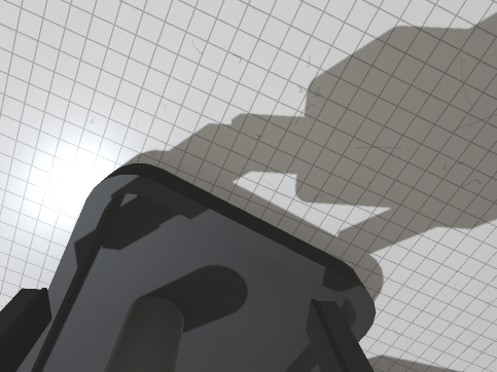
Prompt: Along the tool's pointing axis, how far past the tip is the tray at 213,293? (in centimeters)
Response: Around 2.8 centimetres forward.

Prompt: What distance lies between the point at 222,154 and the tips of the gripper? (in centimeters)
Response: Estimated at 6.0 centimetres.

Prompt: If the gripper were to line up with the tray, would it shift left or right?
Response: The answer is right.

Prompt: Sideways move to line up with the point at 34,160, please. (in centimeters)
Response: Close to 6.3 centimetres to the left.

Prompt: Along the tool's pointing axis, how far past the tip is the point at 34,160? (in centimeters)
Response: Still 3.2 centimetres.

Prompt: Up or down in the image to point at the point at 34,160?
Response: Up from the camera's view.

